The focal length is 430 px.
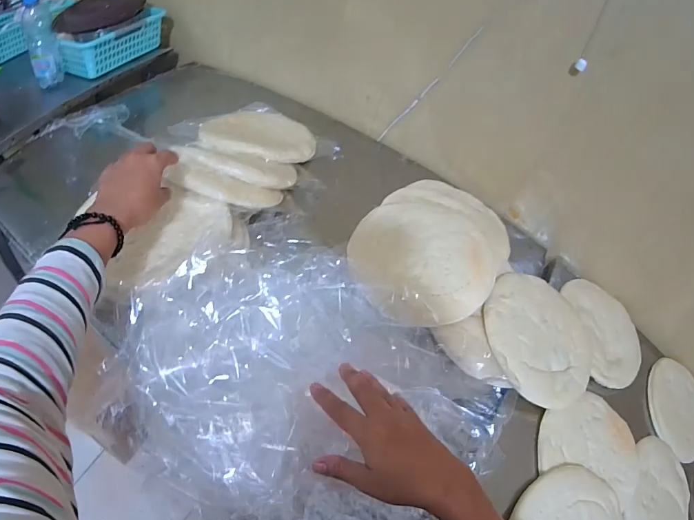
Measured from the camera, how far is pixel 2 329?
0.713 ft

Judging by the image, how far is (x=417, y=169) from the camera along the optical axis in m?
0.78

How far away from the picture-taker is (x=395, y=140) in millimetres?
781

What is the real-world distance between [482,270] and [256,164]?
1.118 feet

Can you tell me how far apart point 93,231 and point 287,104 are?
628mm

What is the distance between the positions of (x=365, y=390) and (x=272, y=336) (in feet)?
0.37

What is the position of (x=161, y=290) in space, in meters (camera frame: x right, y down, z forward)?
(-0.189, 0.028, 0.405)

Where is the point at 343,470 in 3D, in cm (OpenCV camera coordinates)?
(0.1, 16.8, 31.0)

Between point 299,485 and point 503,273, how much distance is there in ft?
1.36

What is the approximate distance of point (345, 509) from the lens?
1.133 ft

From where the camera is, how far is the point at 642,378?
0.61m

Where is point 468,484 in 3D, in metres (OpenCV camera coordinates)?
(0.101, 0.170, 0.290)

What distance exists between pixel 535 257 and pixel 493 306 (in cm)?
21.7

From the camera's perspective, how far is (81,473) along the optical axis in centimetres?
84.2

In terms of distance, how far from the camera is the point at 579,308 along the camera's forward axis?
2.065ft

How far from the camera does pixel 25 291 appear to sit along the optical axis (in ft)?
0.84

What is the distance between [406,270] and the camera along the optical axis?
0.55 metres
